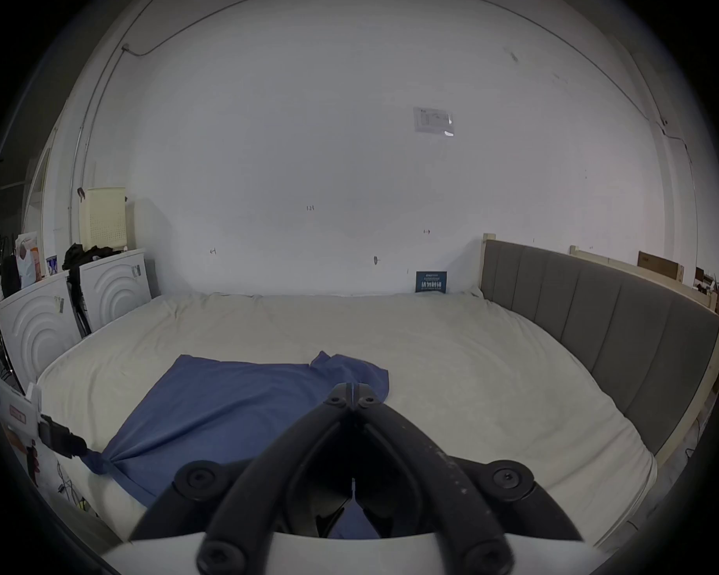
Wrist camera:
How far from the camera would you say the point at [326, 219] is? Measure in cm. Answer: 110
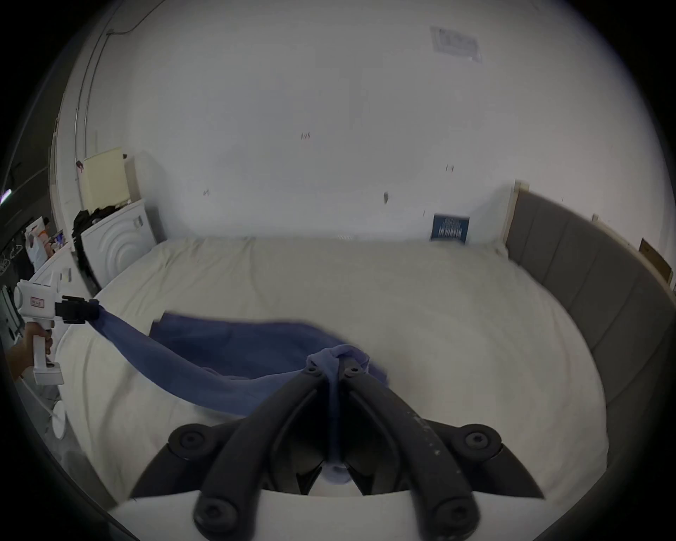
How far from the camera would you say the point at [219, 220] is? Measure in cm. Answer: 101
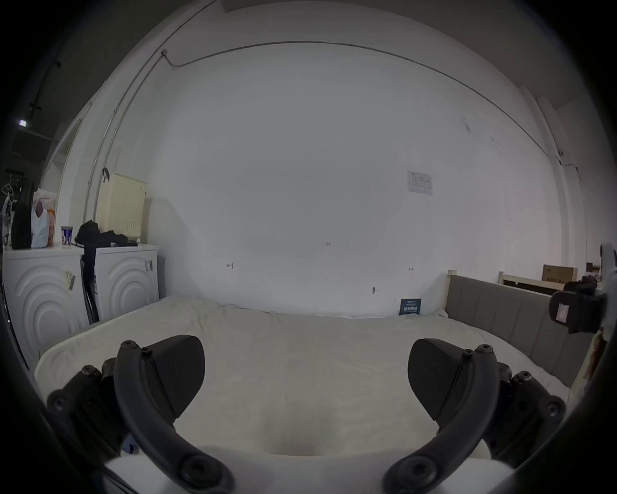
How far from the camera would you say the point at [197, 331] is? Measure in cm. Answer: 68
